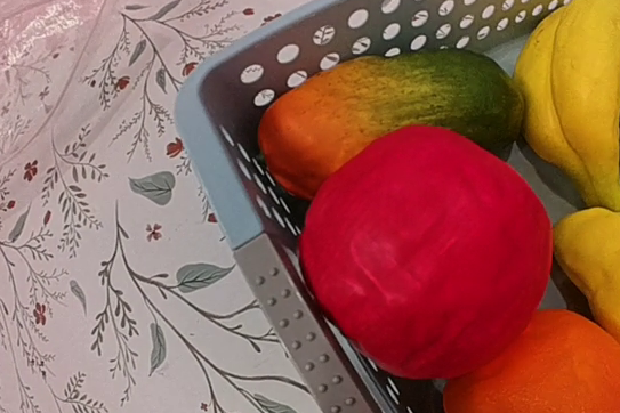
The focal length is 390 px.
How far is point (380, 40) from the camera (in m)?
0.139
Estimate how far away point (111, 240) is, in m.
0.192
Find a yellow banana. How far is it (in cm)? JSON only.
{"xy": [571, 65], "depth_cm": 12.9}
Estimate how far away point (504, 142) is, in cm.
15.3
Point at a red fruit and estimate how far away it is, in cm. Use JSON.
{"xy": [426, 245], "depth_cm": 8.8}
